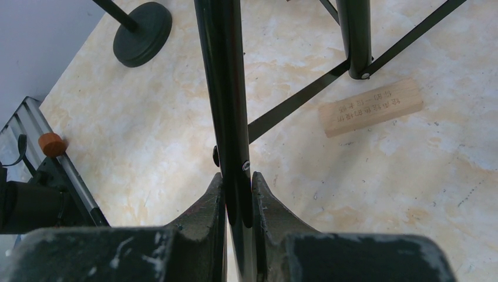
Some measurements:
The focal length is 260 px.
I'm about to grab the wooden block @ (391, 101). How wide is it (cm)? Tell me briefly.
2.7cm wide.

